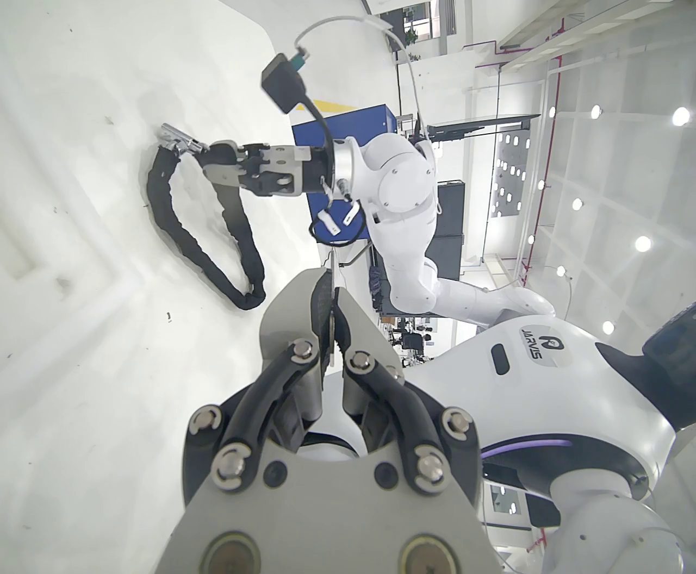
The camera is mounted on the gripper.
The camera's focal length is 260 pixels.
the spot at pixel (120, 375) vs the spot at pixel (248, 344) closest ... The spot at pixel (120, 375).
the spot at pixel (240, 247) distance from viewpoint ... 42.1 centimetres.
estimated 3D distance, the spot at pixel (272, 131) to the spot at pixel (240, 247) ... 29.0 centimetres.
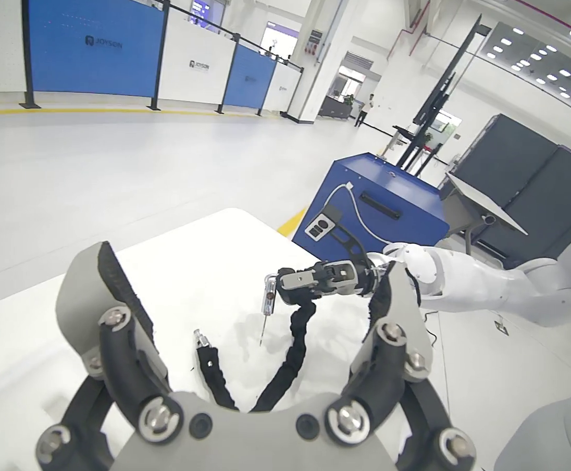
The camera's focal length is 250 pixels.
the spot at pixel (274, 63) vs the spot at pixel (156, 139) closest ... The spot at pixel (156, 139).
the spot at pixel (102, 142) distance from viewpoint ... 196.6 centimetres.
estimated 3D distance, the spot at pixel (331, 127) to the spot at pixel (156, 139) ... 473.2 centimetres.
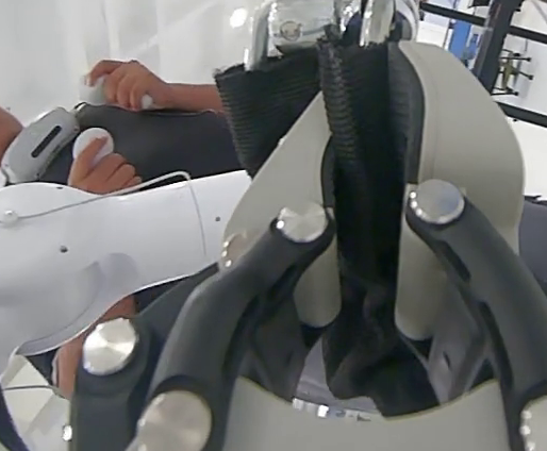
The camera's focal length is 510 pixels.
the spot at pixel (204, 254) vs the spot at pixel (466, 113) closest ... The spot at pixel (466, 113).
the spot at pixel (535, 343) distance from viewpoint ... 6.5 centimetres.
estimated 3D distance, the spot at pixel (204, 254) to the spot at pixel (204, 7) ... 580.5 centimetres.
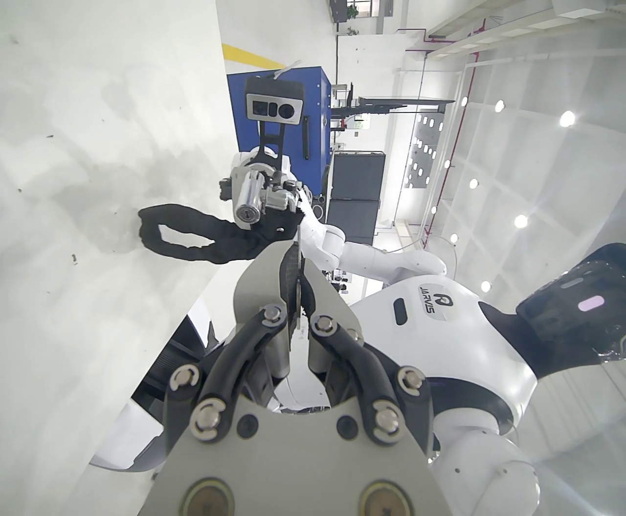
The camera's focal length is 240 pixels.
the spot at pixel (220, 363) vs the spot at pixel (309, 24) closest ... The spot at pixel (220, 363).
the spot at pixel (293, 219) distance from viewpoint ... 21.0 centimetres.
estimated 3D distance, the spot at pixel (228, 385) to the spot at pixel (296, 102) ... 27.7 centimetres.
